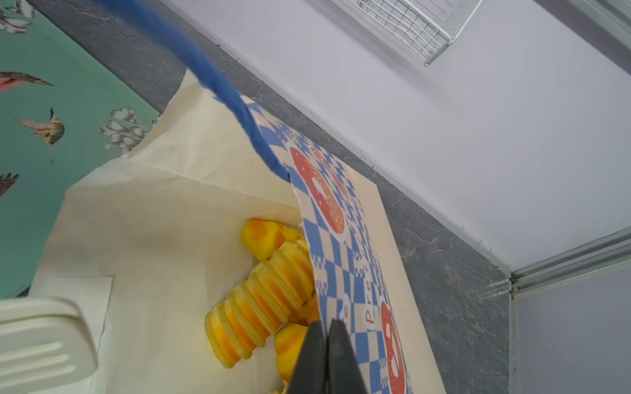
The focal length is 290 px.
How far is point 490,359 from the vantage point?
491mm

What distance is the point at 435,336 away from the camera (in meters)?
0.470

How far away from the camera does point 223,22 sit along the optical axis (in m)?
0.580

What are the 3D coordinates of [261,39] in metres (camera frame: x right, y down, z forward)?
(-0.107, -0.297, 0.567)

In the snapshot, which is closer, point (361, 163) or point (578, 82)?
point (578, 82)

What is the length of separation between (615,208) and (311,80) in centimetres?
56.6

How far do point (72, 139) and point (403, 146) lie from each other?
526 millimetres

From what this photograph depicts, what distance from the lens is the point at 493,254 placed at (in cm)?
64.0

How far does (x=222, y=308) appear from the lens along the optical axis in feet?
0.967

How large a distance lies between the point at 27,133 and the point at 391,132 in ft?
1.791

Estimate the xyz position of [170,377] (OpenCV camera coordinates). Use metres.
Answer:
(-0.130, 0.150, 0.281)

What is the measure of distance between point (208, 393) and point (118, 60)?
47.6 centimetres

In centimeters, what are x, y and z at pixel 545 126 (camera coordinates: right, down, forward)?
(36.1, -10.5, 44.2)

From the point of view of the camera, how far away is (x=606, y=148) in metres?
0.424

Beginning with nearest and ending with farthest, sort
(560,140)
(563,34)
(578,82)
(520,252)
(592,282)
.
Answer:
1. (563,34)
2. (578,82)
3. (560,140)
4. (592,282)
5. (520,252)

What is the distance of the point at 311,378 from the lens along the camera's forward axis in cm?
7.2

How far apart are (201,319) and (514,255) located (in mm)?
624

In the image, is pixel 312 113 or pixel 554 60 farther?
pixel 312 113

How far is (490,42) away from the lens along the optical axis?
40.6cm

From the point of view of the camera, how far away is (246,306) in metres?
0.283

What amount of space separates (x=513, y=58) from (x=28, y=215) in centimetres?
64.1

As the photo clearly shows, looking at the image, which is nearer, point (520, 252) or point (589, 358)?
point (589, 358)

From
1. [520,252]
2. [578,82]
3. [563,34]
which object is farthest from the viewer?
[520,252]
